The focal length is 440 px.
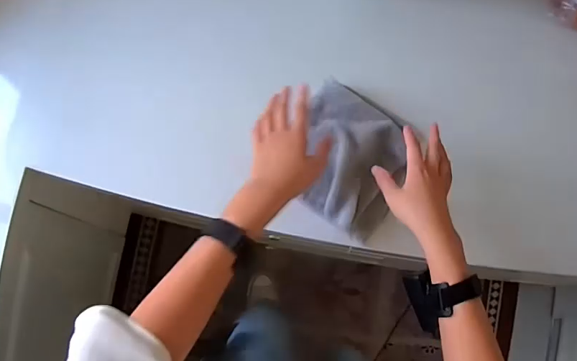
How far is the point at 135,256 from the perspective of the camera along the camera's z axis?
1.31 meters

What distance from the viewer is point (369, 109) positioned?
1.970ft

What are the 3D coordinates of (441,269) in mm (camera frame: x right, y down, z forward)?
(152, 92, 422)

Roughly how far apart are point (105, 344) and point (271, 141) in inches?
11.40

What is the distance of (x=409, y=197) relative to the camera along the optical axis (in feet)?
1.54

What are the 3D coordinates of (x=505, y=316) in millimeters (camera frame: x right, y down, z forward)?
(721, 475, 1322)

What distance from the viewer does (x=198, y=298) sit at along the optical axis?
0.39m

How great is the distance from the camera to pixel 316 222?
1.921 feet

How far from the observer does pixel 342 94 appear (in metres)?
0.61

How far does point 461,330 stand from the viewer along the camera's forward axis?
389mm

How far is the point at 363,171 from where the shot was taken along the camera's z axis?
1.948ft

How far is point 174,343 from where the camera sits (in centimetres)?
37.1

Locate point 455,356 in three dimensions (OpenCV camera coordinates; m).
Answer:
(0.160, 0.176, 0.390)

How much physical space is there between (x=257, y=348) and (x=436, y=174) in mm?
362
